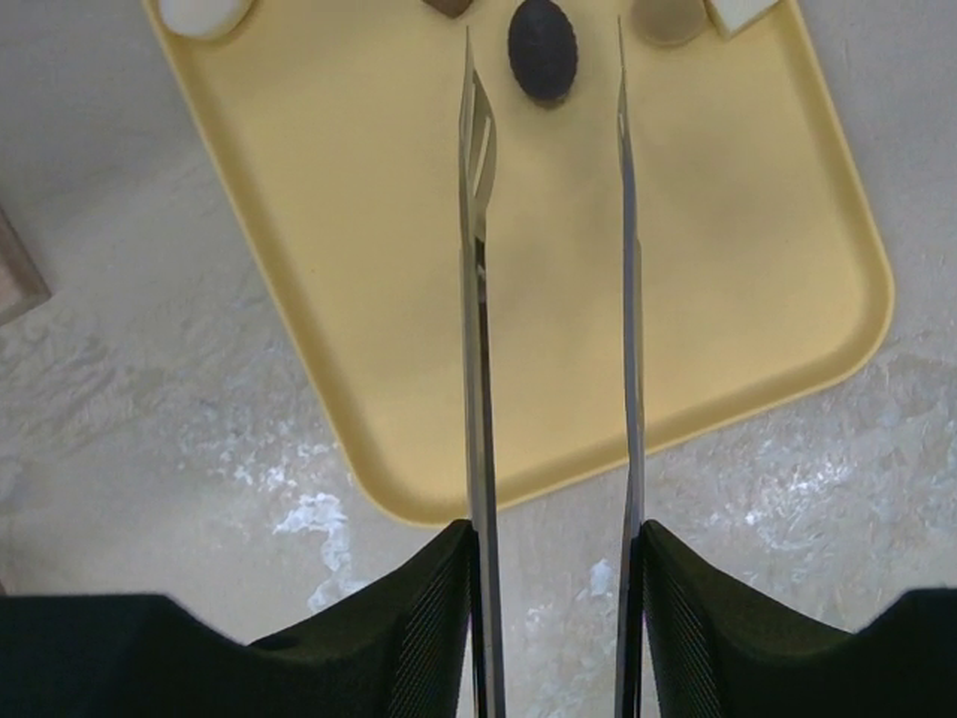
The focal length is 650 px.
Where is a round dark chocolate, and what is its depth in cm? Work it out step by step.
Position in the image: (545, 71)
Endpoints: (509, 51), (576, 51)
Apparent span = 576 − 509 = 67 px
Physical span ≈ 2.4 cm
Depth = focal length × physical span / apparent span = 650 × 2.4 / 67 = 23.3 cm
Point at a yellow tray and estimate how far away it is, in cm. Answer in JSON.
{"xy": [320, 93], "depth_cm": 25.2}
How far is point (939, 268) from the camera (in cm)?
24.9
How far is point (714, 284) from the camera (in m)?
0.252
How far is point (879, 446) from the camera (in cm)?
25.9
